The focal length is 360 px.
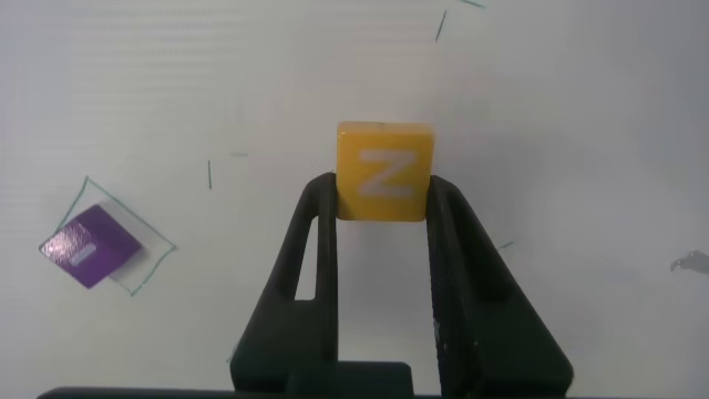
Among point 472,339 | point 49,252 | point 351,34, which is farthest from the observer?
point 49,252

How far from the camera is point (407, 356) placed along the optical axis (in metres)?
0.214

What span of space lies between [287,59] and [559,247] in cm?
16.1

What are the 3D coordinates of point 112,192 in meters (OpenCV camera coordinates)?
(-0.115, -0.005, 0.172)

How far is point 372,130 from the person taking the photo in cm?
11.4

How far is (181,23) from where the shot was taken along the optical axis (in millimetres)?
142

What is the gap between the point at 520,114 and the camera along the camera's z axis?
0.514ft

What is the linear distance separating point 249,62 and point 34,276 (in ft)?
0.545

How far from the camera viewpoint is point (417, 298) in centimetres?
19.6

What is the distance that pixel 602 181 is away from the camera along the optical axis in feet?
0.554

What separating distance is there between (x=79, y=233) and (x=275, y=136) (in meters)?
0.101

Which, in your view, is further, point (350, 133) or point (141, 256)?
point (141, 256)

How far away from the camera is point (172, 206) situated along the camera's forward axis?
6.87 inches

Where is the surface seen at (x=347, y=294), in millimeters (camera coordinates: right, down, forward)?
(-2, 49, 195)

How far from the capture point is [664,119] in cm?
15.7

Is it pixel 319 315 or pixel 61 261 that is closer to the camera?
pixel 319 315

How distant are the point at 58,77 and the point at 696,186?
292 millimetres

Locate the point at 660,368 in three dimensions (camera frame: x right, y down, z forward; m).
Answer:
(0.188, 0.100, 0.217)

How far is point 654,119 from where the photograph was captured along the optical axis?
6.18 inches

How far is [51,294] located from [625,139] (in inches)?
11.86

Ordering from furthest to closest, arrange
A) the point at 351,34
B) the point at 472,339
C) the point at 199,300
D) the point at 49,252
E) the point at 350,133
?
the point at 199,300, the point at 49,252, the point at 351,34, the point at 350,133, the point at 472,339

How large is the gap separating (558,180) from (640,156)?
0.037 meters

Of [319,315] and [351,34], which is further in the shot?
[351,34]
